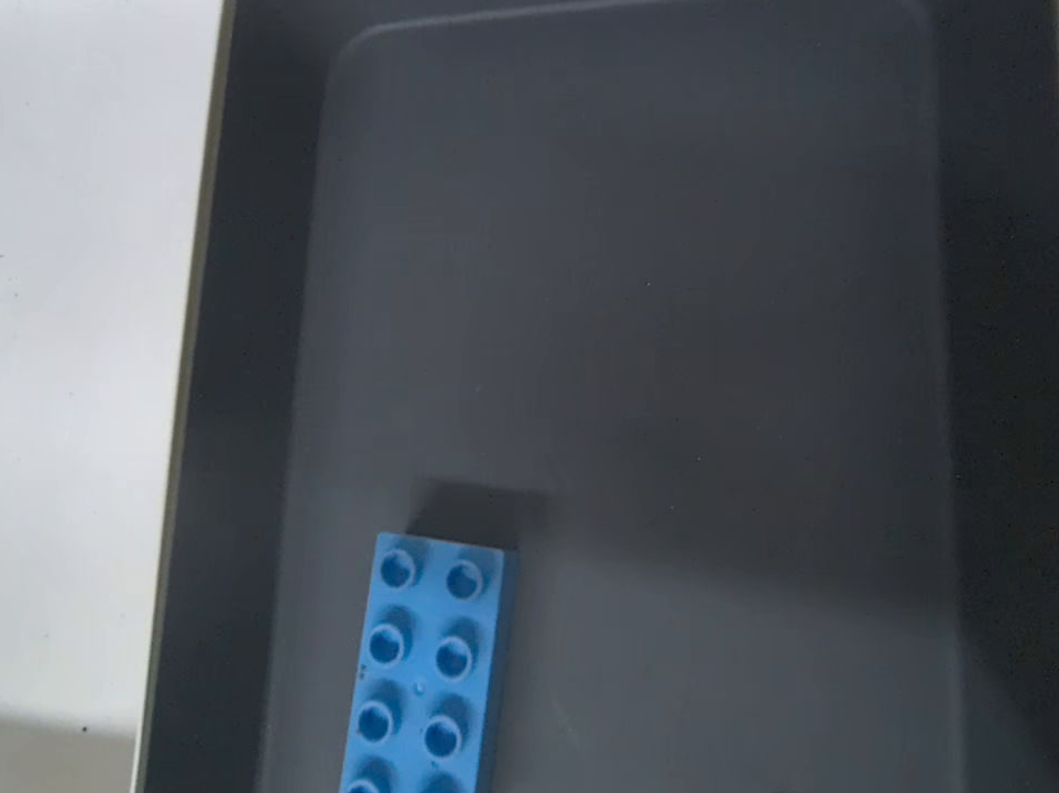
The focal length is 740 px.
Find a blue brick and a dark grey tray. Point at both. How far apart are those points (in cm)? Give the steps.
Blue brick: pixel (416, 767), depth ≈ 16.6 cm
Dark grey tray: pixel (644, 304), depth ≈ 19.4 cm
Offset across the image ≈ 11.7 cm
Depth offset = 19.4 − 16.6 = 2.8 cm
Distance = √(offset across the image² + depth offset²) = √(11.7² + 2.8²) = 12.0 cm
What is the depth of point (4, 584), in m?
0.222
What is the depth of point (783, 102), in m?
0.196
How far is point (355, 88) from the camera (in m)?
0.225
